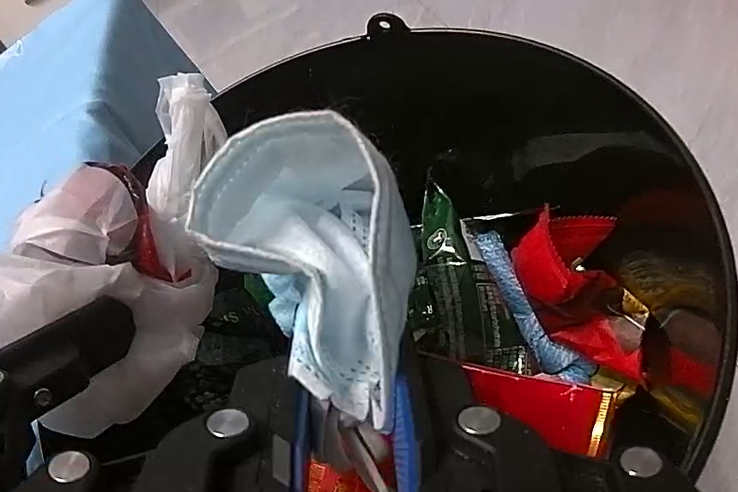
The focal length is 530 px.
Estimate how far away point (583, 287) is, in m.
0.167
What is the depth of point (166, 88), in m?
0.179
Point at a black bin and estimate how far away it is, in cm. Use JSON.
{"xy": [513, 123], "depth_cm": 19.9}
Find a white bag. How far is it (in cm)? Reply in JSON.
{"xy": [51, 270], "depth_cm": 11.4}
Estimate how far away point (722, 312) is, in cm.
10.1
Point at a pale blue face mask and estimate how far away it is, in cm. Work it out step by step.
Pixel: (299, 200)
Endpoints: (240, 131), (398, 352)
Size in the image = sqrt((398 - 240)^2 + (352 - 131)^2) = 272 px
Physical size ≈ 5.0 cm
Distance from the camera = focal length * physical size / size in the image = 530 * 5.0 / 272 = 9.7 cm
